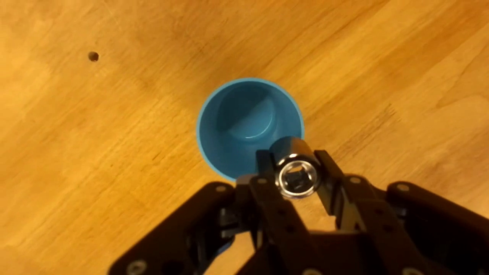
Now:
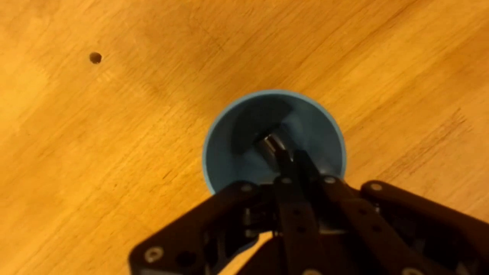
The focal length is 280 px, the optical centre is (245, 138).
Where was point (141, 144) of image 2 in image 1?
[133, 130]
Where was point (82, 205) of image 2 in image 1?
[82, 182]
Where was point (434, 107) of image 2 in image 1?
[371, 102]
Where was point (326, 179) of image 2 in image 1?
on the gripper
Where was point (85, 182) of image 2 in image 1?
[84, 163]
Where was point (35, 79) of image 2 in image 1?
[40, 74]
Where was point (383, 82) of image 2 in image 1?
[332, 82]
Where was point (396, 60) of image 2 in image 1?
[342, 64]
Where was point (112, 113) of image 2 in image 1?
[108, 104]
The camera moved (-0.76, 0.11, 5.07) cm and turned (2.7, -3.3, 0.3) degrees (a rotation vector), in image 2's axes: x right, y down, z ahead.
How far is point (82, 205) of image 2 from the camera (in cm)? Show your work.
In image 1: (82, 182)
Lens distortion: small
Without the rotation = (82, 182) rotated by (-2.7, 3.3, -0.3) degrees = (102, 195)
Parallax in x = 102 - 82 = 20 px
Pixels from centre = 102 - 245 = -143 px
Depth = (focal length × move right - pixels from centre × move ahead) / parallax = (280 × (-0.76) - (-143) × 5.07) / 20 = (-212.8 - (-725.01)) / 20 = 512.21 / 20 = 25.6 cm
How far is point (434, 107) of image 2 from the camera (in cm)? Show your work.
In image 1: (371, 102)
Lens distortion: small
Without the rotation = (371, 102) rotated by (-2.7, 3.3, -0.3) degrees = (390, 114)
Parallax in x = 390 - 434 = -44 px
Pixels from centre = 390 - 245 = 145 px
Depth = (focal length × move right - pixels from centre × move ahead) / parallax = (280 × (-0.76) - 145 × 5.07) / (-44) = (-212.8 - 735.15) / (-44) = -947.95 / (-44) = 21.5 cm
